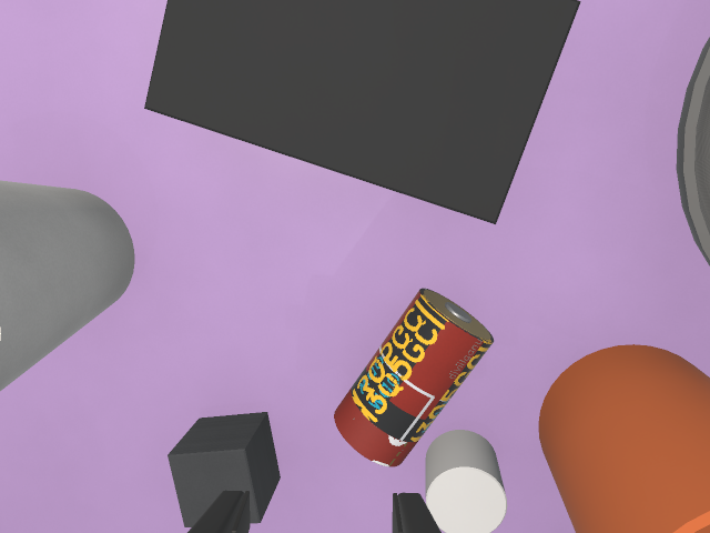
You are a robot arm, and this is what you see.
the box near column 369, row 86 vs the cylinder near column 464, row 483 farther - the cylinder
the battery near column 411, row 378 distance from viewpoint - 8 in
direct distance the cylinder near column 464, row 483–the battery near column 411, row 378 - 2 in
the block near column 225, row 463 camera distance - 8 in
